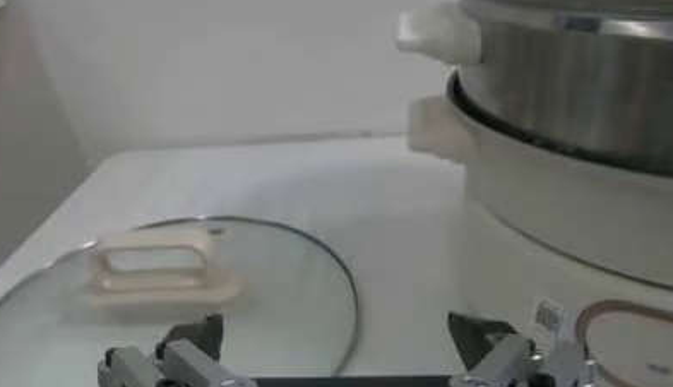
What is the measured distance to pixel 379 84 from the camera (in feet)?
2.257

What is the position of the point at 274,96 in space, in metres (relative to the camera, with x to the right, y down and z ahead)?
(-0.077, -0.119, 0.697)

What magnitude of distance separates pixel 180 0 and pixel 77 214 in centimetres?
27.2

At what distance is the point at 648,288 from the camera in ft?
0.881

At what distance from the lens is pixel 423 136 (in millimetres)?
346

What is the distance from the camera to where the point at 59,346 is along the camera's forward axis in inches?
15.20

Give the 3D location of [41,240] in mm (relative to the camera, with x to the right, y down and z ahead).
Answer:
(-288, 46, 533)

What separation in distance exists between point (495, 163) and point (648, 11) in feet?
0.358

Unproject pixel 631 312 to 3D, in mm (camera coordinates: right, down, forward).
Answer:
(139, 56, 274)

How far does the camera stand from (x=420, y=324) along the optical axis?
0.390 metres

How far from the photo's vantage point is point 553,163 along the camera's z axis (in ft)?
0.884

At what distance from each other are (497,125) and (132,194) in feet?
1.444

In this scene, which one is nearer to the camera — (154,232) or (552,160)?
(552,160)

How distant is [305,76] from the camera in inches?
27.00

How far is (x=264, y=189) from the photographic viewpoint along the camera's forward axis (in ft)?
1.977

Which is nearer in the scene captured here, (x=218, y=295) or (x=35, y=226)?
(x=218, y=295)

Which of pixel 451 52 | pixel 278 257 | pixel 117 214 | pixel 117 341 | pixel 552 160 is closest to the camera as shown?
pixel 552 160

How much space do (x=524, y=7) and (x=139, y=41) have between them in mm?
530

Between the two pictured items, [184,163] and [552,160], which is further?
[184,163]

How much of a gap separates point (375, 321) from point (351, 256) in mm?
88

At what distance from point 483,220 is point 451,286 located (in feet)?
0.327

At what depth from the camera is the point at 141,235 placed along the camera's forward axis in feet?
1.280

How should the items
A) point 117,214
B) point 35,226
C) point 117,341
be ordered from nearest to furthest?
point 117,341, point 117,214, point 35,226
